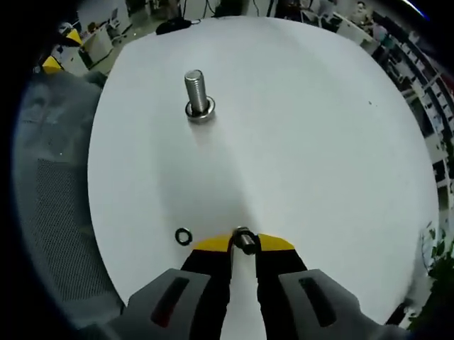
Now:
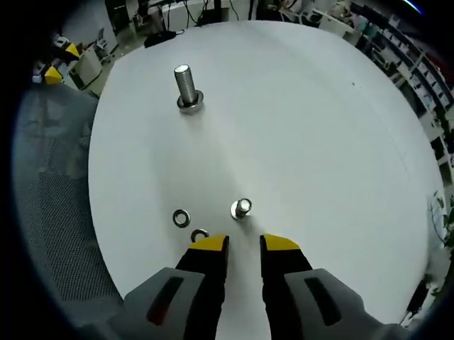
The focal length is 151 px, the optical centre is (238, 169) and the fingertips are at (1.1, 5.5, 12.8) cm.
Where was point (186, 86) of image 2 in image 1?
[197, 95]
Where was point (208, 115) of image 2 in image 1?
[218, 126]
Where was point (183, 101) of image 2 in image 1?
[192, 109]
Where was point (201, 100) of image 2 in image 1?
[212, 109]
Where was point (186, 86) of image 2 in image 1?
[198, 94]
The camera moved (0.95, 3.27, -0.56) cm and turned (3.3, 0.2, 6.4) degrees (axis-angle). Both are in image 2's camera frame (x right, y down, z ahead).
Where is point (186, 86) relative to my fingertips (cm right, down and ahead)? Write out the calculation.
In image 1: (197, 95)
Lens distortion: too large to triangulate
Depth: about 15.1 cm
Right of the camera: about -6.1 cm
Down from the camera: about -9.9 cm
From the fingertips = (right, down, depth) - fingertips = (-6.1, -9.9, 15.1) - (1.1, 5.5, 12.8) = (-7.2, -15.4, 2.3) cm
Is that point where the fingertips would close? no
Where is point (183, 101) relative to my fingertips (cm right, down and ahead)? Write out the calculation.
In image 1: (192, 109)
Lens distortion: too large to triangulate
Depth: about 17.4 cm
Right of the camera: about -7.3 cm
Down from the camera: about -9.0 cm
From the fingertips = (right, down, depth) - fingertips = (-7.3, -9.0, 17.4) - (1.1, 5.5, 12.8) = (-8.4, -14.5, 4.6) cm
Is that point where the fingertips would close? no
